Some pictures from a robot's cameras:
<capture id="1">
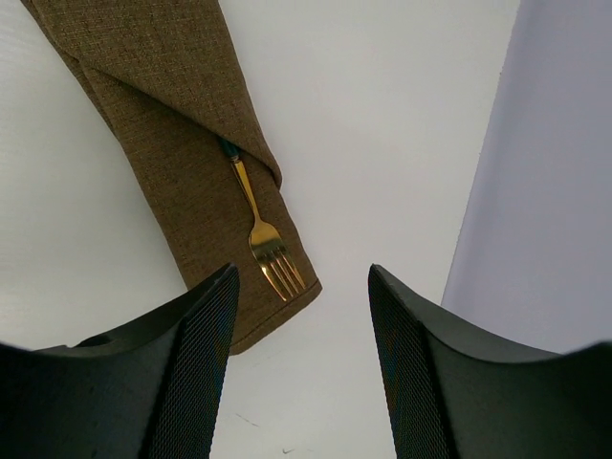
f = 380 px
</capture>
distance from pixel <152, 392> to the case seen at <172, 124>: 174 millimetres
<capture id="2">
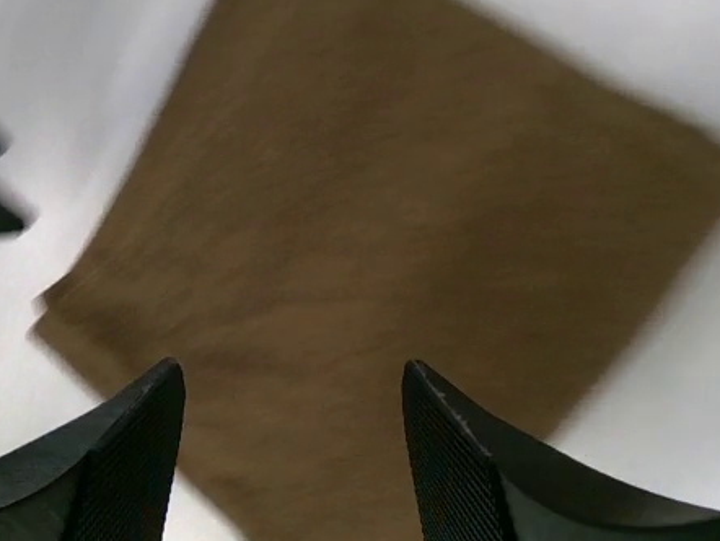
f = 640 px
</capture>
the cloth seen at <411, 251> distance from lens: 269 millimetres
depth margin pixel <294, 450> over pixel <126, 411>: 181 millimetres
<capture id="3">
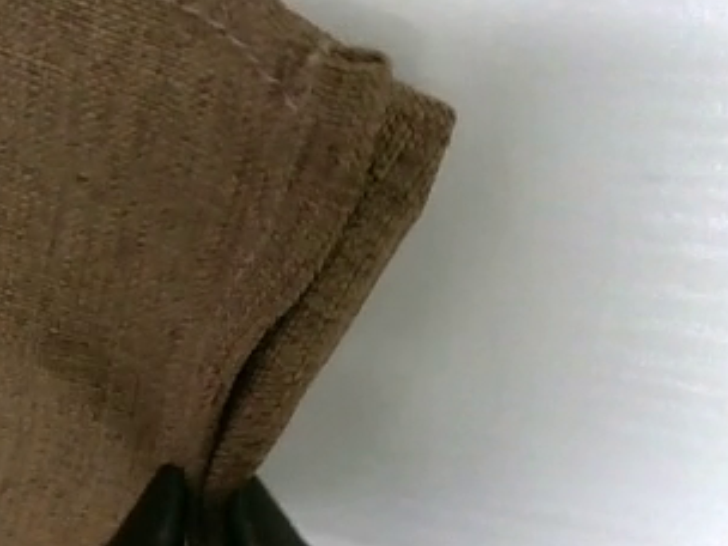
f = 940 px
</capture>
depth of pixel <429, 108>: 111 millimetres
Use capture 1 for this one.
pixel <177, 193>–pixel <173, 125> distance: 39 millimetres
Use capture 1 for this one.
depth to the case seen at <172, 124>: 211 millimetres
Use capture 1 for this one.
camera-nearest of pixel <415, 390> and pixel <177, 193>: pixel <415, 390>
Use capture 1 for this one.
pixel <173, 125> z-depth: 212 millimetres
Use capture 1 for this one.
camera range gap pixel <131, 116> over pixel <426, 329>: 107 millimetres
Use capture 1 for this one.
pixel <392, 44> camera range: 324 millimetres
